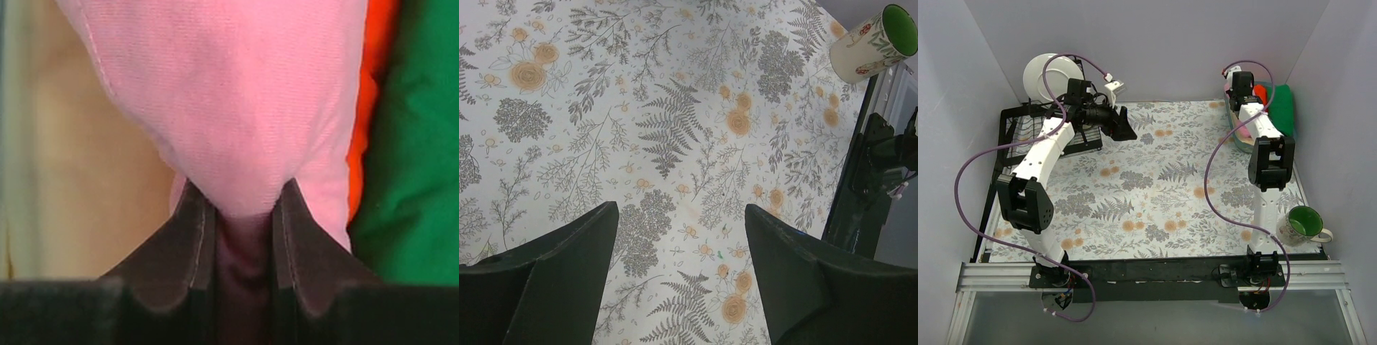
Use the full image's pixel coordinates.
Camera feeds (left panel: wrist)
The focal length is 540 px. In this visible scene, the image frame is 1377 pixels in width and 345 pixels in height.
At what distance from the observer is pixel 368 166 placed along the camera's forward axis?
0.781 ft

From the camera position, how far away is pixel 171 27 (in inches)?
4.29

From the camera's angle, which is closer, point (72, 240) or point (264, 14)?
point (264, 14)

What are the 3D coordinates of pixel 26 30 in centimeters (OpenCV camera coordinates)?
(-6.3, -4.4, 16.4)

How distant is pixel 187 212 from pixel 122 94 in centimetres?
2.9

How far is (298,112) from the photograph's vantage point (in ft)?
0.398

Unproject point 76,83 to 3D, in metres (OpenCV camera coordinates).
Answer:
(-0.050, -0.030, 0.176)

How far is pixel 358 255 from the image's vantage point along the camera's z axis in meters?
0.236

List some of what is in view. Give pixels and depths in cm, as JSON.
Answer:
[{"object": "cream shirt", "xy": [77, 167], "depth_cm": 18.0}]

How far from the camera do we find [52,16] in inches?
6.63

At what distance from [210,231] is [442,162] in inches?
6.05

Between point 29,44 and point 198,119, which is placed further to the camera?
point 29,44

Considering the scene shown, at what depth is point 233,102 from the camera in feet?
0.368

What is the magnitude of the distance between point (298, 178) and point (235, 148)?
2.1 cm

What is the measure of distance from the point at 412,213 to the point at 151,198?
110 millimetres

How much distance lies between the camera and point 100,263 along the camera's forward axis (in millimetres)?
185

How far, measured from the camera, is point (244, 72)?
0.112 metres

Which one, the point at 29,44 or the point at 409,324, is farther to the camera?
the point at 29,44
